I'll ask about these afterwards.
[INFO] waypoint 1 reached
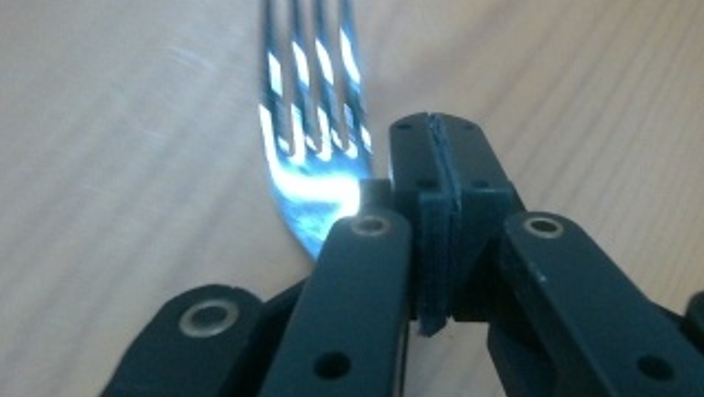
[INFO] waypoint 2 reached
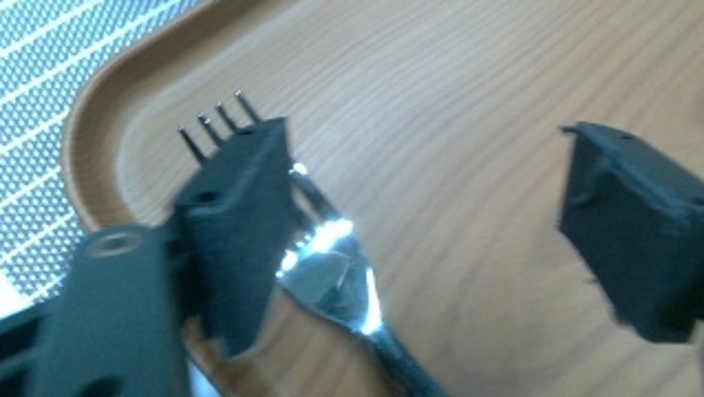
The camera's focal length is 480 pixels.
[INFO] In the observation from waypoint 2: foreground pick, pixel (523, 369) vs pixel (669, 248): pixel (669, 248)
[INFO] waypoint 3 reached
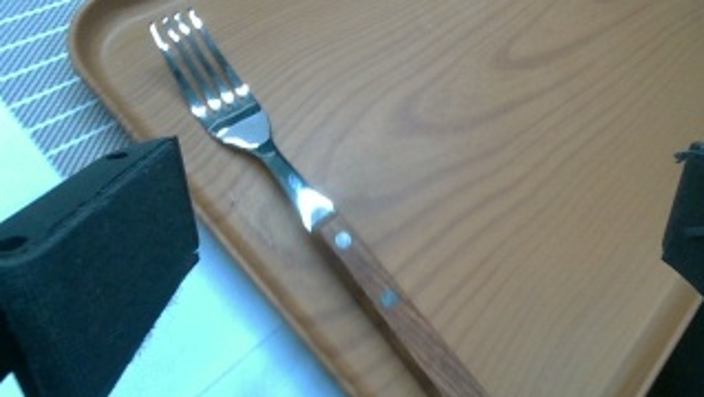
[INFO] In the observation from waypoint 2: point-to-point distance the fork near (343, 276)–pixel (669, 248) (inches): 3
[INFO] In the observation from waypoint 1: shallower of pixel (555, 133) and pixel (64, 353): pixel (64, 353)
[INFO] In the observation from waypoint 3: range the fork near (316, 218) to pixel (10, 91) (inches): 5
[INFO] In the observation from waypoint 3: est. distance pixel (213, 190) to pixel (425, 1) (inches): 6
